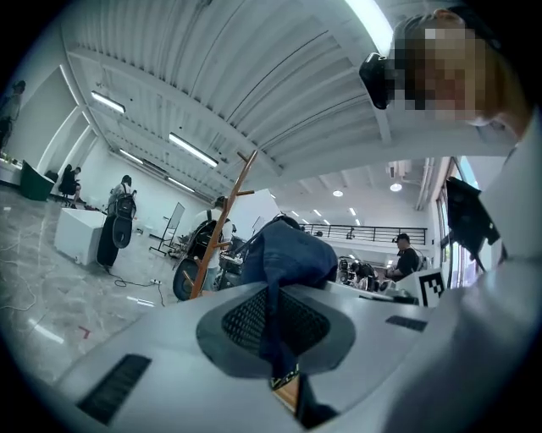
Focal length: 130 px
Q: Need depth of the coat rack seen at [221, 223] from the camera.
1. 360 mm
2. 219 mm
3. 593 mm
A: 3
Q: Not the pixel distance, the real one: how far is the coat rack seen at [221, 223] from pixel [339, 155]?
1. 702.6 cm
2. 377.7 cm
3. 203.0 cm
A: 3
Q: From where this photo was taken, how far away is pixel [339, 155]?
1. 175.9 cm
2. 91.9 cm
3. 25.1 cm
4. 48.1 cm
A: 1
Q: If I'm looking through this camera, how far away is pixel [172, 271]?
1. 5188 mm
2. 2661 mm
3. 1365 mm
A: 2
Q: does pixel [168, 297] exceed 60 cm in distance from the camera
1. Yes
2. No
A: 1
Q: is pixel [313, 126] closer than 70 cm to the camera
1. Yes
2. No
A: 2
